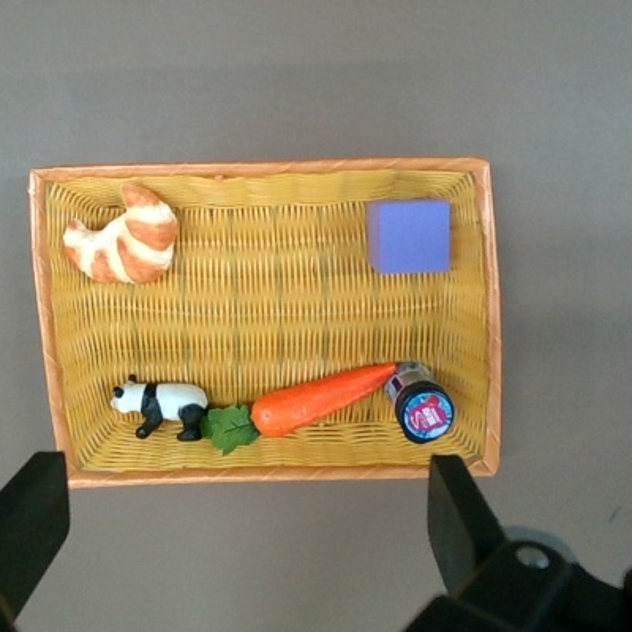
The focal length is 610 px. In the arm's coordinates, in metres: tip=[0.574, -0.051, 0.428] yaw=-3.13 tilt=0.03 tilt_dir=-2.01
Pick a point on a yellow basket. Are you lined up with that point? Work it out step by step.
Yellow basket: pixel (264, 308)
Spot straight below the gripper: (271, 296)
Gap right in the image ≈ -0.006 m
Gap up in the image ≈ -0.012 m
Image right, in the arm's axes = (cos(yaw), sin(yaw)) = (cos(-3.13), sin(-3.13)) = (-1.000, -0.012)
Image up, in the arm's axes = (-sin(yaw), cos(yaw)) = (0.012, -1.000)
Move = gap right × image right + gap up × image up = -0.006 × (-1.000, -0.012) + (-0.012) × (0.012, -1.000) = (0.006, 0.012) m
Target = tip + move = (0.574, -0.051) + (0.006, 0.012) = (0.580, -0.039) m
Distance to move = √(0.006² + 0.012²) = 0.013 m
Lined up (within 0.02 m)? 0.013 < 0.02, so yes
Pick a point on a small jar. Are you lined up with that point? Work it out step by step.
Small jar: pixel (422, 402)
Spot straight below the gripper: (271, 296)
Gap right in the image ≈ 0.127 m
Gap up in the image ≈ -0.081 m
Image right, in the arm's axes = (cos(yaw), sin(yaw)) = (cos(-3.13), sin(-3.13)) = (-1.000, -0.012)
Image up, in the arm's axes = (-sin(yaw), cos(yaw)) = (0.012, -1.000)
Move = gap right × image right + gap up × image up = 0.127 × (-1.000, -0.012) + (-0.081) × (0.012, -1.000) = (-0.128, 0.079) m
Target = tip + move = (0.574, -0.051) + (-0.128, 0.079) = (0.446, 0.028) m
Distance to move = √((-0.128)² + 0.079²) = 0.150 m
Lined up (within 0.02 m)? 0.150 ≥ 0.02, so no
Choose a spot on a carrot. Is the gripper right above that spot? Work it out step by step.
Carrot: pixel (323, 398)
Spot straight below the gripper: (271, 296)
Gap right in the image ≈ 0.047 m
Gap up in the image ≈ -0.094 m
Image right, in the arm's axes = (cos(yaw), sin(yaw)) = (cos(-3.13), sin(-3.13)) = (-1.000, -0.012)
Image up, in the arm's axes = (-sin(yaw), cos(yaw)) = (0.012, -1.000)
Move = gap right × image right + gap up × image up = 0.047 × (-1.000, -0.012) + (-0.094) × (0.012, -1.000) = (-0.048, 0.093) m
Target = tip + move = (0.574, -0.051) + (-0.048, 0.093) = (0.526, 0.042) m
Distance to move = √((-0.048)² + 0.093²) = 0.105 m
Lined up (within 0.02 m)? 0.105 ≥ 0.02, so no
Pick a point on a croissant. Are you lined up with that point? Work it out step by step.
Croissant: pixel (124, 234)
Spot straight below the gripper: (271, 296)
Gap right in the image ≈ -0.126 m
Gap up in the image ≈ 0.063 m
Image right, in the arm's axes = (cos(yaw), sin(yaw)) = (cos(-3.13), sin(-3.13)) = (-1.000, -0.012)
Image up, in the arm's axes = (-sin(yaw), cos(yaw)) = (0.012, -1.000)
Move = gap right × image right + gap up × image up = -0.126 × (-1.000, -0.012) + 0.063 × (0.012, -1.000) = (0.127, -0.061) m
Target = tip + move = (0.574, -0.051) + (0.127, -0.061) = (0.701, -0.112) m
Distance to move = √(0.127² + (-0.061)²) = 0.141 m
Lined up (within 0.02 m)? 0.141 ≥ 0.02, so no
